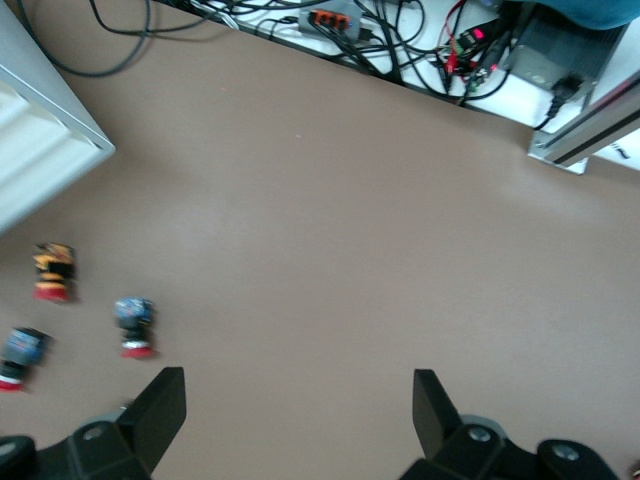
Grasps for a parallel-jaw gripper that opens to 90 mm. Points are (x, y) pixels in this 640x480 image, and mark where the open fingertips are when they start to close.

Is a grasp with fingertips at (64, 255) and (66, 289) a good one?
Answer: No

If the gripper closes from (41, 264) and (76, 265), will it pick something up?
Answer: Yes

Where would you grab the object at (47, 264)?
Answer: [[35, 275], [82, 274]]

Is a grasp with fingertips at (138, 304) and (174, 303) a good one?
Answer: No

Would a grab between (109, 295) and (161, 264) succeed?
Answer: No

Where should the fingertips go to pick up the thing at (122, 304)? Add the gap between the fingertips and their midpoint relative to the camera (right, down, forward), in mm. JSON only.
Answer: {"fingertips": [[111, 325], [164, 320]], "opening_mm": 75, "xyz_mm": [-255, 109, 531]}

